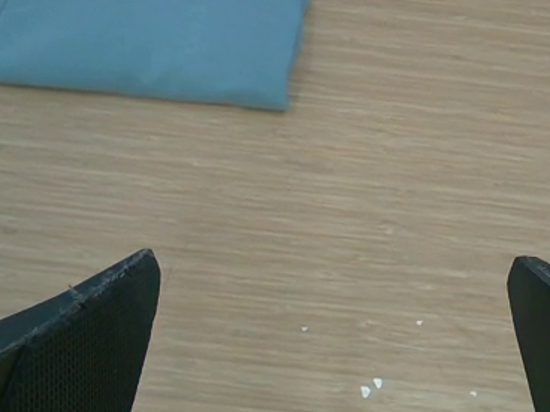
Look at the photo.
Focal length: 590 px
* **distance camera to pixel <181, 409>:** 39.5 centimeters
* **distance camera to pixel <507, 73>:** 48.8 centimeters
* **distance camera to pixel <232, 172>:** 46.5 centimeters
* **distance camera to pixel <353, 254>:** 43.1 centimeters
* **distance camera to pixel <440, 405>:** 38.4 centimeters
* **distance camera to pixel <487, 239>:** 42.9 centimeters
